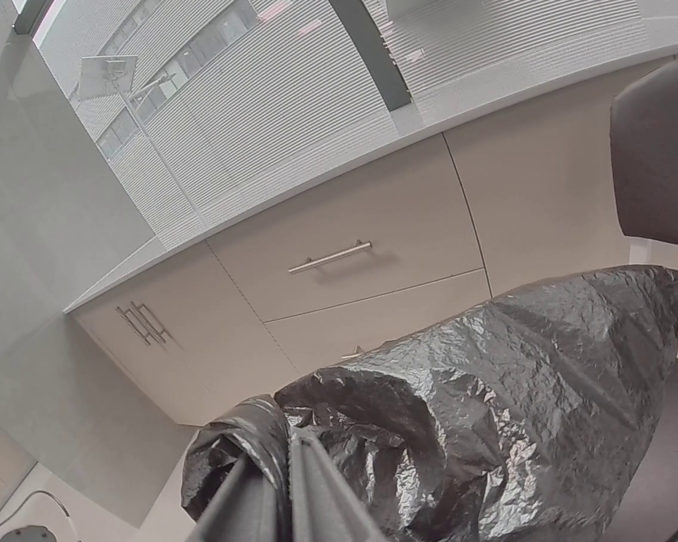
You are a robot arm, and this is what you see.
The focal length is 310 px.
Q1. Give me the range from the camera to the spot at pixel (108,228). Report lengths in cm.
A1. roughly 106.7cm

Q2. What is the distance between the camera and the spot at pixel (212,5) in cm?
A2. roughly 71.3cm

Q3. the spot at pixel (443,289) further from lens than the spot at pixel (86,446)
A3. no

